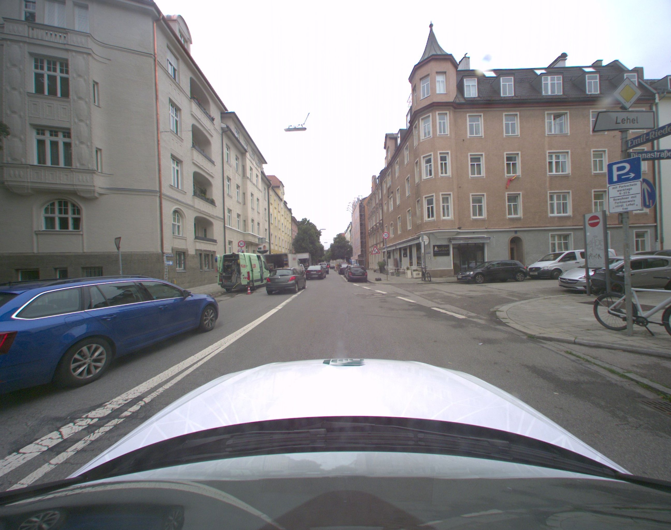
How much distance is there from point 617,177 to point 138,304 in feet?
29.5

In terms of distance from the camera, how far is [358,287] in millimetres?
16580

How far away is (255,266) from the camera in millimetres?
17016

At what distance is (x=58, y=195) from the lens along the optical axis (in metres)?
14.6

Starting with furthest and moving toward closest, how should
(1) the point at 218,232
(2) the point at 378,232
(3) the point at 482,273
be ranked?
(2) the point at 378,232
(1) the point at 218,232
(3) the point at 482,273

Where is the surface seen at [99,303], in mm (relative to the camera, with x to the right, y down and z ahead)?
(-3715, 608, 3869)

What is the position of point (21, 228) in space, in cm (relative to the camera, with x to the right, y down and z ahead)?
(-1796, -197, 1415)

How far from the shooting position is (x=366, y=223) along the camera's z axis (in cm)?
5730

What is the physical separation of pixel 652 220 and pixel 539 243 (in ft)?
32.1

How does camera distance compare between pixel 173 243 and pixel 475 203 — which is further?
pixel 475 203

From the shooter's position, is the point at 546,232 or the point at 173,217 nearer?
the point at 173,217

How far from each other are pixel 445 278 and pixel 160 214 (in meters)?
20.6

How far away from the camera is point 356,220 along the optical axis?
209ft

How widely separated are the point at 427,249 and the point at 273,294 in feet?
45.2

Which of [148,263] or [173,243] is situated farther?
[173,243]

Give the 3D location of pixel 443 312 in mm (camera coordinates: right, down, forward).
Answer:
(3180, 1479, 7714)

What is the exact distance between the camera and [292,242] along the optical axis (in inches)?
2953

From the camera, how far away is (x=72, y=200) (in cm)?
1491

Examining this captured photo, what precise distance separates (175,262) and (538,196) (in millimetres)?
28938

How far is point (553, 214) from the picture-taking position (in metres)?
21.0

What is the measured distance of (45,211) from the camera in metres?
14.8

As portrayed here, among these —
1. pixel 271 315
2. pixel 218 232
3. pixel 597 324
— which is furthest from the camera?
pixel 218 232

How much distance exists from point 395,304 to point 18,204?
69.7ft
